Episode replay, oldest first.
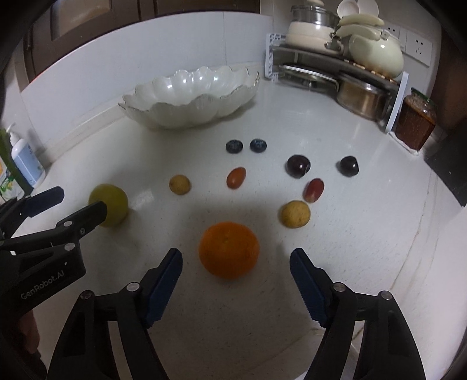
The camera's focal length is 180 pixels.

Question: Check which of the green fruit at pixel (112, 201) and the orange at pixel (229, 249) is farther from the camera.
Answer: The green fruit

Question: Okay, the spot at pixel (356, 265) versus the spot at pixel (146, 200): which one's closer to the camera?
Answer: The spot at pixel (356, 265)

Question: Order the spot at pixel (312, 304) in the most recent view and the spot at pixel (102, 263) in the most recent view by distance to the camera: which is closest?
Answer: The spot at pixel (312, 304) in the most recent view

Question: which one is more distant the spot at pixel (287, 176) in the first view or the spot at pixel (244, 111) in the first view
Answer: The spot at pixel (244, 111) in the first view

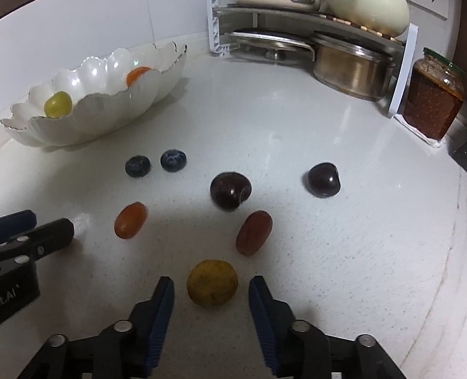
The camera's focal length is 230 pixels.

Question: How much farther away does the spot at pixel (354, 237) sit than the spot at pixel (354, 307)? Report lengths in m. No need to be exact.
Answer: Approximately 0.04 m

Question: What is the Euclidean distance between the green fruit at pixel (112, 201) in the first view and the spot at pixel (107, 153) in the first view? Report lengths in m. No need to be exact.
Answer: Approximately 0.19 m

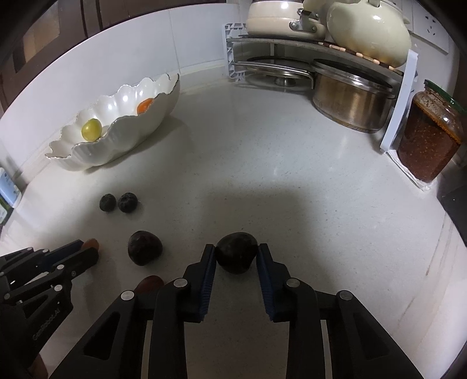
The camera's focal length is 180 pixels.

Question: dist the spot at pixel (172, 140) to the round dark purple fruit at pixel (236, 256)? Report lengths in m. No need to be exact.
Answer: Approximately 0.20 m

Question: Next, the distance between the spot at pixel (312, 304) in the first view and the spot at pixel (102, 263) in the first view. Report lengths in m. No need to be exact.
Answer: Approximately 0.19 m

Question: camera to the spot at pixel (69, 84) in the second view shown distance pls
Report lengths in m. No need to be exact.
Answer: Approximately 0.32 m

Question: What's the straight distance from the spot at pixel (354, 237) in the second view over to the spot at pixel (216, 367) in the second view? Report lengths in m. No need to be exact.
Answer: Approximately 0.13 m

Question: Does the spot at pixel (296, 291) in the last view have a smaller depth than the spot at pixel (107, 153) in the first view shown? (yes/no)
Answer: Yes

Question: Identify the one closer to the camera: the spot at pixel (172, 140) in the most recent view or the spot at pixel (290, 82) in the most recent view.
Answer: The spot at pixel (172, 140) in the most recent view

